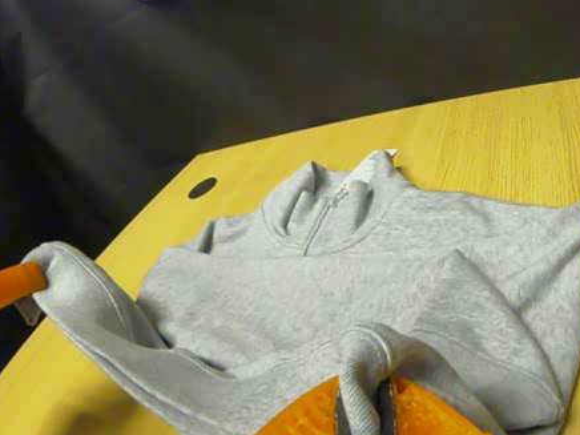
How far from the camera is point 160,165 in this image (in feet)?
3.125

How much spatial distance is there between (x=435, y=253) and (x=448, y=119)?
28.3cm

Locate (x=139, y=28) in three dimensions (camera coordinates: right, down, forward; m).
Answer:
(-0.294, -0.383, 0.681)

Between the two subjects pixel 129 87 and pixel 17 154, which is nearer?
pixel 129 87

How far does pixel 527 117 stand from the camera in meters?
0.440

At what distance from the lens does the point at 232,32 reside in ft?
2.034

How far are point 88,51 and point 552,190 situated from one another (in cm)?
88.4

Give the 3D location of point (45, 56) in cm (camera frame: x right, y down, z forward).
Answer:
(-60.3, -41.0, 82.5)

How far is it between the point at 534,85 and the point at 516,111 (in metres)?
0.070

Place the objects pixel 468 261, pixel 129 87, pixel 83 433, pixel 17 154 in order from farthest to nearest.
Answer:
pixel 17 154 → pixel 129 87 → pixel 83 433 → pixel 468 261

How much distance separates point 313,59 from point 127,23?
382 millimetres

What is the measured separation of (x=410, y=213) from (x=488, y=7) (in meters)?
0.328

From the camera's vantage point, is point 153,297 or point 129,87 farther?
point 129,87

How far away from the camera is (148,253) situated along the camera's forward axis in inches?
25.14

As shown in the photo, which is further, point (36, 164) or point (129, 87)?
point (36, 164)

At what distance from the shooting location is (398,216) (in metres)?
0.390

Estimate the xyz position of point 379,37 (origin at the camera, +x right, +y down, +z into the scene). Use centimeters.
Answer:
(11.7, -28.2, 53.3)

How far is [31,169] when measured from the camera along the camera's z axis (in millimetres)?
992

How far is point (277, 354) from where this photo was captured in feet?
1.061

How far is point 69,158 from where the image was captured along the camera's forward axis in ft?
3.261

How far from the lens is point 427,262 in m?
0.326

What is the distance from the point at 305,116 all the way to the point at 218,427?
0.568m

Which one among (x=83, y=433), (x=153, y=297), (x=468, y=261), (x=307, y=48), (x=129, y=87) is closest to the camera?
(x=468, y=261)
